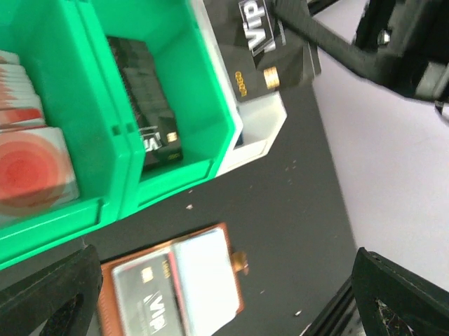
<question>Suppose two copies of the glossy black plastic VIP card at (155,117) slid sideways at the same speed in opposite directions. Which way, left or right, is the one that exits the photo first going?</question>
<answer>Left.</answer>
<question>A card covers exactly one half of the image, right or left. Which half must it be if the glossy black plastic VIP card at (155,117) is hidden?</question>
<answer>Left.</answer>
